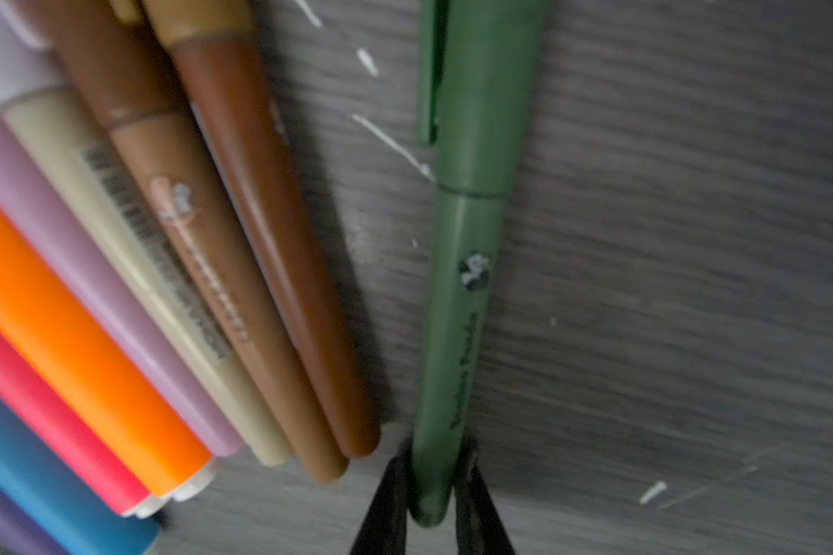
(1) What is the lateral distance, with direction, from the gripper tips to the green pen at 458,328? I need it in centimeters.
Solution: right: 0.5
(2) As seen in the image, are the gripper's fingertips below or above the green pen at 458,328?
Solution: below
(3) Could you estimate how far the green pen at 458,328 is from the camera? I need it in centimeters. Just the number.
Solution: 6.8
